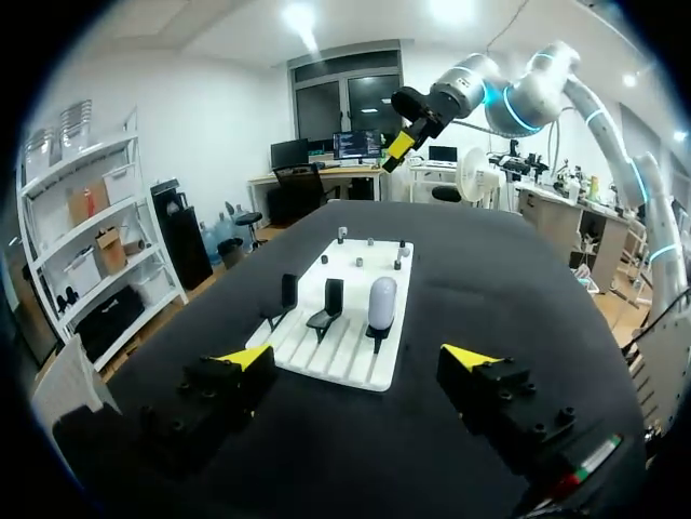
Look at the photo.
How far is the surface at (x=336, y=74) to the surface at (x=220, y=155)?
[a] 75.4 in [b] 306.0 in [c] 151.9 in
a
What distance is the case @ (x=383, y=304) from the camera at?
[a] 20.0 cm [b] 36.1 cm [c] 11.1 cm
a
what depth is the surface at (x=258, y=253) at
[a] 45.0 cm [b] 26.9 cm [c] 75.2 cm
a
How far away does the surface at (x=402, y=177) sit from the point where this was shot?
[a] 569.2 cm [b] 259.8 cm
b
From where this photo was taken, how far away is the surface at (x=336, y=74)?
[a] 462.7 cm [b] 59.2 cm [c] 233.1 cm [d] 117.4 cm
c
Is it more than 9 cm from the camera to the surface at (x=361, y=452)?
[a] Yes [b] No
a
